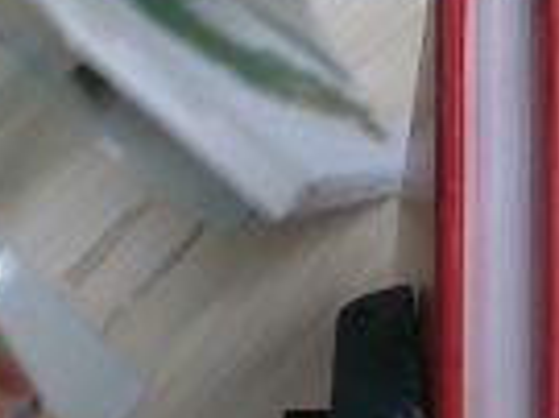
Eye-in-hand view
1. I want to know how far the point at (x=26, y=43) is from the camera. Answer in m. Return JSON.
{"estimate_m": 0.399}
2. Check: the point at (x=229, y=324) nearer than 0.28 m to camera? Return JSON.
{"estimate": false}
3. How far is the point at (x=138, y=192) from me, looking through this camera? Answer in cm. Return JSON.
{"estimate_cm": 37.5}
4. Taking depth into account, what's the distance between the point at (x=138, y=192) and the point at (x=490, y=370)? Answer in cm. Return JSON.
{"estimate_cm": 30.2}
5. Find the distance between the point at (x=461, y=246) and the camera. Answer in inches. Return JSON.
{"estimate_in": 3.4}
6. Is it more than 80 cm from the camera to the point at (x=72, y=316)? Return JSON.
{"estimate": false}
